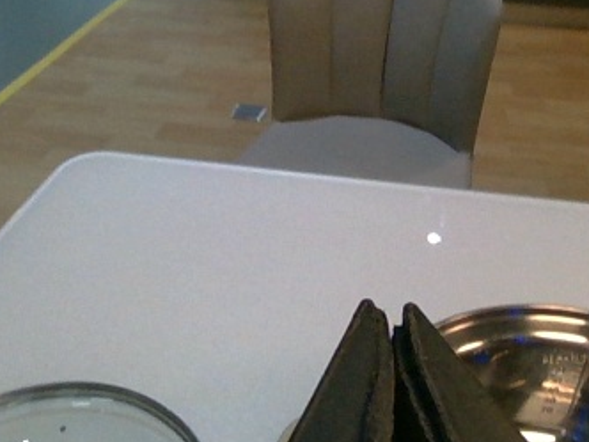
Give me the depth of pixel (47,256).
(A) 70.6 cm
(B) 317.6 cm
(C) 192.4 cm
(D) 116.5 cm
A
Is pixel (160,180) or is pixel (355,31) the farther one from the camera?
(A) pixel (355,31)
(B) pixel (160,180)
A
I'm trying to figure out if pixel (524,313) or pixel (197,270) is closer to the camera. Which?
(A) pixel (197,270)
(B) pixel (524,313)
B
